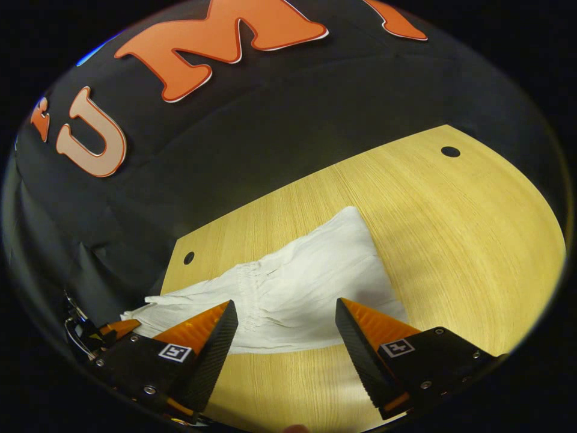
Is pixel (384, 221) less than 20 cm out from the lens?
(A) No
(B) Yes
(A) No
camera to pixel (374, 198) distance pls
(A) 39.3 cm
(B) 23.0 cm
(C) 13.4 cm
(A) 39.3 cm
Depth of pixel (349, 320) from the viewer?
(A) 2.4 cm
(B) 5.0 cm
(C) 10.7 cm
(D) 22.6 cm
(C) 10.7 cm
the camera and pixel (383, 181) more than 20 cm apart?
(A) Yes
(B) No
(A) Yes
Pixel (229, 137) — depth?
(A) 40.1 cm
(B) 81.7 cm
(A) 40.1 cm
Which of the two, pixel (247, 77) or pixel (383, 98), is further from the camera?
(A) pixel (383, 98)
(B) pixel (247, 77)
(A) pixel (383, 98)
